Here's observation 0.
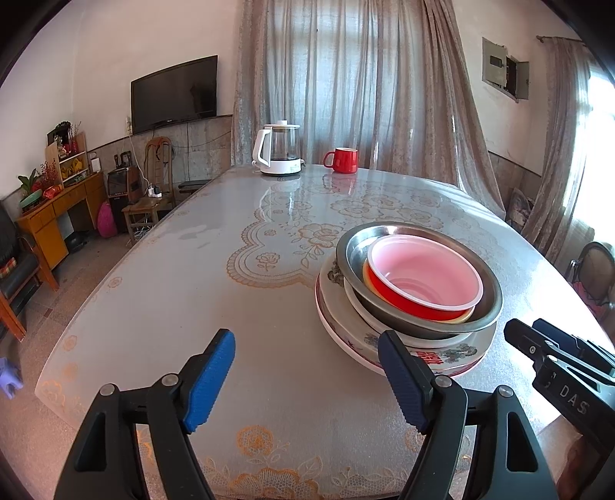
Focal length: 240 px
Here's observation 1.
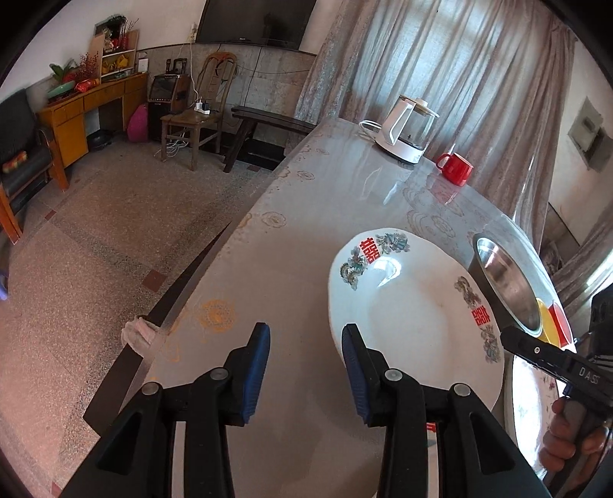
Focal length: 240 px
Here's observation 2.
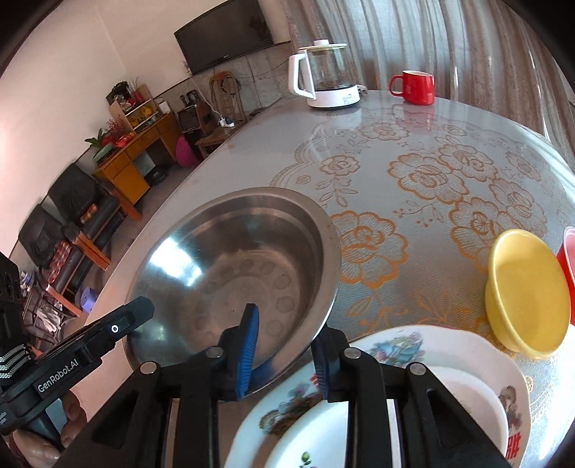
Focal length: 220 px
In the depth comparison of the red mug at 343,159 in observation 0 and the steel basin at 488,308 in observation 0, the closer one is the steel basin.
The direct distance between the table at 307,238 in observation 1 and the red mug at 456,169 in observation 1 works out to 0.624 m.
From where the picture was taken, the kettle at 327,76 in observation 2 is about 0.372 m away.
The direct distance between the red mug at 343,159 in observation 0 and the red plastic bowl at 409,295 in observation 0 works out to 0.701 m.
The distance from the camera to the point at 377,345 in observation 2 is 0.107 m.
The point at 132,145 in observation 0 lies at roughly 1.674 m from the camera.
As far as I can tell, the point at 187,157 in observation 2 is 2.258 m from the camera.
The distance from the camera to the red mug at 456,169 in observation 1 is 0.560 m.
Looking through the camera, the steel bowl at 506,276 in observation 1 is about 0.273 m away.
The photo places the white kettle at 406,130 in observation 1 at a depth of 0.469 m.
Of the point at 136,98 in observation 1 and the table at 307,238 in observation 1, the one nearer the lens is the table at 307,238 in observation 1.
